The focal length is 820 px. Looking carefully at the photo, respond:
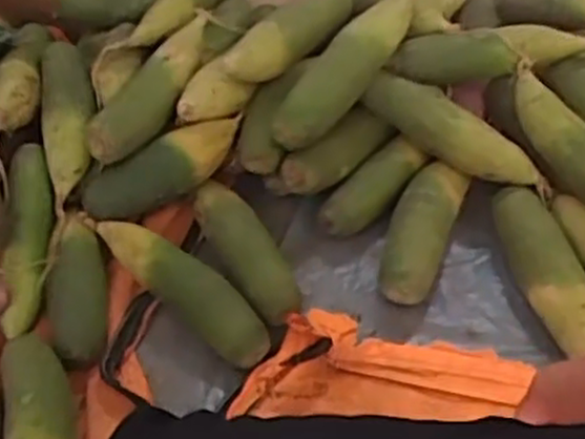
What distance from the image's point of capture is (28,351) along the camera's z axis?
723 millimetres

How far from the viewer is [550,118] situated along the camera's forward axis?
826mm

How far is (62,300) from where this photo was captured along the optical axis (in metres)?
0.76

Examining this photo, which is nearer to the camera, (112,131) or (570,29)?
(112,131)

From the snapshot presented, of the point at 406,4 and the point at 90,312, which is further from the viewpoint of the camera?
the point at 406,4

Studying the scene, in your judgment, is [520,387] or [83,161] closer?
[520,387]

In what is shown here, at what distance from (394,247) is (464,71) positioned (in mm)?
233

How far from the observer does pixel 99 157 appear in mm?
826

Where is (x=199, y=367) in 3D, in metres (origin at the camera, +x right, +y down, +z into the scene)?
(-0.089, 0.140, 0.777)

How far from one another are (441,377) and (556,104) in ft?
0.98

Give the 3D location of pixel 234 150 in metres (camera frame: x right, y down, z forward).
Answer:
(-0.062, -0.074, 0.877)

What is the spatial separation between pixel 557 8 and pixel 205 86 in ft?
1.35

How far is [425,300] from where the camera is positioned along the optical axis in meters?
0.82

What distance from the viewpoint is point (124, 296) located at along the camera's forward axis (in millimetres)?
829

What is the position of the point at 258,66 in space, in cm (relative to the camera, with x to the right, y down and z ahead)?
(-3.5, -15.9, 85.3)

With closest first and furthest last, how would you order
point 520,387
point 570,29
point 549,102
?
point 520,387 → point 549,102 → point 570,29

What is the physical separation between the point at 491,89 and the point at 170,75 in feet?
1.16

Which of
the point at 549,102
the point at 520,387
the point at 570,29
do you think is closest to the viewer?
the point at 520,387

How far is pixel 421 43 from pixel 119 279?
410 mm

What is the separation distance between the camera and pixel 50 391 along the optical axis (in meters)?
0.71

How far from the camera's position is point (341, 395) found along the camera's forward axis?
78.0 cm

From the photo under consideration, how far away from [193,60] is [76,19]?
0.23 m

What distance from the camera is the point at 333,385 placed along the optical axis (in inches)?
30.64
